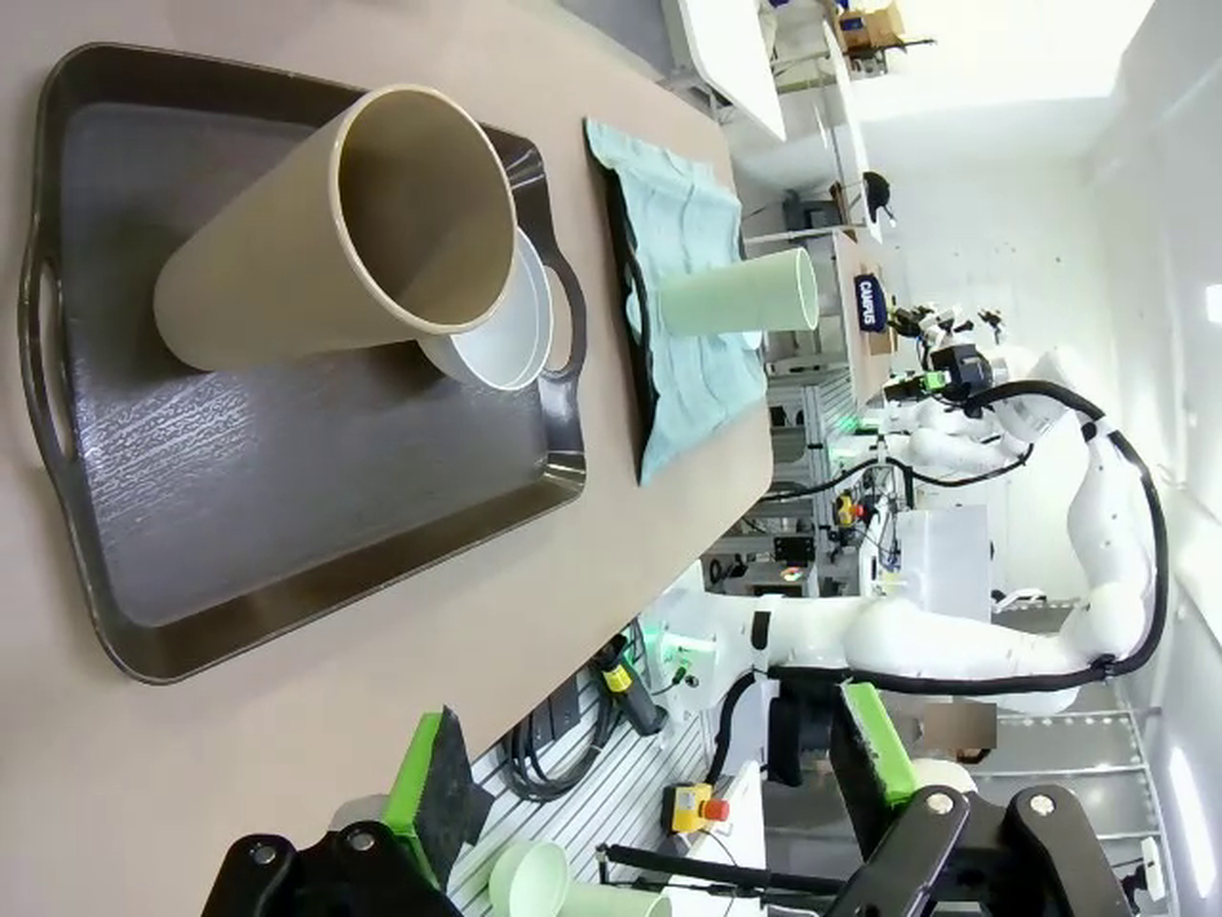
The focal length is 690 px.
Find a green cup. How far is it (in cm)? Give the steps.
Pixel: (760, 295)
Endpoints: (736, 265), (740, 332)
Size in pixels = sqrt((740 - 736)^2 + (332 - 265)^2) = 67 px
Real size ≈ 7.1 cm
Distance = focal length * real size / size in pixels = 690 * 7.1 / 67 = 73.1 cm
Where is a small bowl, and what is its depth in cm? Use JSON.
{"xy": [499, 354], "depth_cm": 44.8}
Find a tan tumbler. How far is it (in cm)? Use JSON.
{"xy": [375, 239], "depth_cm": 27.4}
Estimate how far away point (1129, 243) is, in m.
3.346
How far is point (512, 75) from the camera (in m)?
0.523
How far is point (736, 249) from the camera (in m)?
0.966
